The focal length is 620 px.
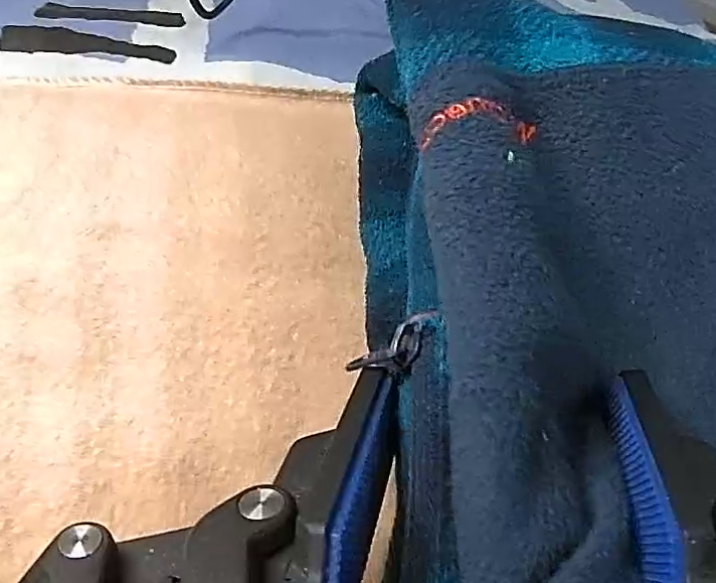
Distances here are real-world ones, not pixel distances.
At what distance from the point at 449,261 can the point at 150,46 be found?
0.18 m

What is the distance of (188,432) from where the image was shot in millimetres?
129

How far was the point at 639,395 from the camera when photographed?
0.303 ft

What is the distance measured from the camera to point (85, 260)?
0.482 ft

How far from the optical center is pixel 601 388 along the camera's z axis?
9.8 cm

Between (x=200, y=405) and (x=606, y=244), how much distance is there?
3.64 inches

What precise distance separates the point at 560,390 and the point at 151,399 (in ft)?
0.28

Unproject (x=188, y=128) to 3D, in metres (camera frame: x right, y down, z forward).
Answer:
(-0.054, -0.048, 0.182)

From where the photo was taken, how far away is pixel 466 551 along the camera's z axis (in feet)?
0.27

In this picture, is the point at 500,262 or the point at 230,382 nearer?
the point at 500,262

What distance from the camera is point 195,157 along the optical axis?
0.575 ft

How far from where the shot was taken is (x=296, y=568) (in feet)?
0.24

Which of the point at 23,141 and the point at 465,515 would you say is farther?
the point at 23,141

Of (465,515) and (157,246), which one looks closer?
(465,515)

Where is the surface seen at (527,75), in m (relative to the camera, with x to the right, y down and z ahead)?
(0.037, -0.049, 0.129)

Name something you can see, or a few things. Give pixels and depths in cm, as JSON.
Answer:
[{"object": "navy fleece jacket", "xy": [693, 298], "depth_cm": 11.0}]

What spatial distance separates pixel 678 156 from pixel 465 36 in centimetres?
5.7

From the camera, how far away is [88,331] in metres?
0.14
